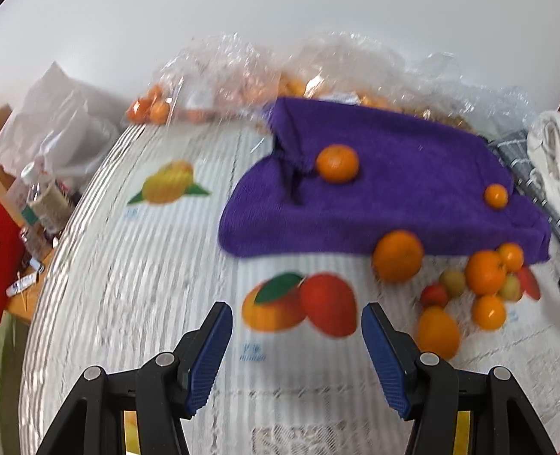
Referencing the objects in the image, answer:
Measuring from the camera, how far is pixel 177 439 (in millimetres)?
43

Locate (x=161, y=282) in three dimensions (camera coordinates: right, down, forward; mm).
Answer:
(-92, 41, 187)

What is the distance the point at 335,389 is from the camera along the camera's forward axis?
14.4 centimetres

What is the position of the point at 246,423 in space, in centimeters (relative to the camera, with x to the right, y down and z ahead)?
(-2.3, 11.8, 12.8)

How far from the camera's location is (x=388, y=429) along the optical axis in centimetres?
12.4

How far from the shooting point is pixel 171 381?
6.7 cm

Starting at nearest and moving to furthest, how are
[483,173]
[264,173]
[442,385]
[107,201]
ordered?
[442,385] → [264,173] → [107,201] → [483,173]

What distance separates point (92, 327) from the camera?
157 millimetres

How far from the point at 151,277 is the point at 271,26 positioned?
1.302 feet

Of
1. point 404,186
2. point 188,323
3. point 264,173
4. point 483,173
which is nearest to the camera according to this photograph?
point 188,323

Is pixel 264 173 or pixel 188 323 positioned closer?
pixel 188 323

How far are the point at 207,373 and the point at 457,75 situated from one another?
492 mm

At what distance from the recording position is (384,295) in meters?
0.189

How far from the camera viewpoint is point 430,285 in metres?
0.178

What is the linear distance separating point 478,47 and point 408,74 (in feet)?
0.666

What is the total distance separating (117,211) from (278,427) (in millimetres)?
234

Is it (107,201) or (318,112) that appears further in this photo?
(318,112)

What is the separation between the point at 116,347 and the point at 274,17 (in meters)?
0.462

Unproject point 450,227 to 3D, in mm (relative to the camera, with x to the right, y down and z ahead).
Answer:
(144, -2, 191)

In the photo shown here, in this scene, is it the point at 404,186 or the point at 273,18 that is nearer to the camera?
the point at 404,186

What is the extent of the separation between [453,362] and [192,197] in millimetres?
270

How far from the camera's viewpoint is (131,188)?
250 mm

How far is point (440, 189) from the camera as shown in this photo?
27.0cm
